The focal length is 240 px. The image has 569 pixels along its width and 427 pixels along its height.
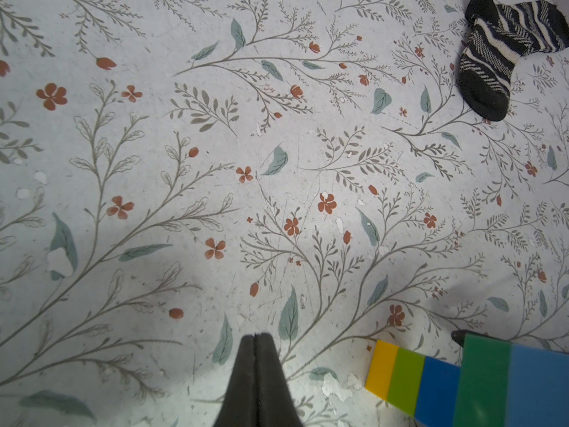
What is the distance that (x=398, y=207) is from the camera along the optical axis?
21.4 cm

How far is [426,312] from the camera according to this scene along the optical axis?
20.1 centimetres

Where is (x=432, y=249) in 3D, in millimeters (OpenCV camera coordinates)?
(125, 29, 217)

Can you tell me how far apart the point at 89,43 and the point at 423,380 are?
0.964 ft

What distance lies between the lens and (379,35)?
10.13 inches

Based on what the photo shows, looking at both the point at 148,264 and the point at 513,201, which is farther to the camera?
the point at 513,201

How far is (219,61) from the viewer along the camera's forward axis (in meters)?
0.183

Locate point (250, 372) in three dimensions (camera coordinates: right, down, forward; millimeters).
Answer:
(-11, 45, 72)

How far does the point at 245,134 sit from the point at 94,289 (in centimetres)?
13.3

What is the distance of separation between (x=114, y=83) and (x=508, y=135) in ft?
1.297

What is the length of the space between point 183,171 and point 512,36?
0.421 meters

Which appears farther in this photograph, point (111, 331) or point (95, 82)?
point (95, 82)

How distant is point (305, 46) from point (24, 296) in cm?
26.2

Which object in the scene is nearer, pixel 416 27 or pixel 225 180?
pixel 225 180

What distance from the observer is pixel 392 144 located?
8.99 inches

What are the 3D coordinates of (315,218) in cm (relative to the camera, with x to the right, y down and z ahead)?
(2.2, 0.3, 18.3)

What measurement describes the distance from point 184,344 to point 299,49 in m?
0.234

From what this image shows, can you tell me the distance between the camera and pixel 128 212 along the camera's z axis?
13.8cm

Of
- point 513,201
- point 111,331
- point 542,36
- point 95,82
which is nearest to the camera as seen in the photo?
point 111,331

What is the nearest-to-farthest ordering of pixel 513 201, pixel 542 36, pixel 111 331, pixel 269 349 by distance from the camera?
pixel 269 349, pixel 111 331, pixel 513 201, pixel 542 36

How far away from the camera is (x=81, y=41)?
149mm

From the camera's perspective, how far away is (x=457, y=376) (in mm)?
137

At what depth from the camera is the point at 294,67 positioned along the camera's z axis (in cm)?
20.8
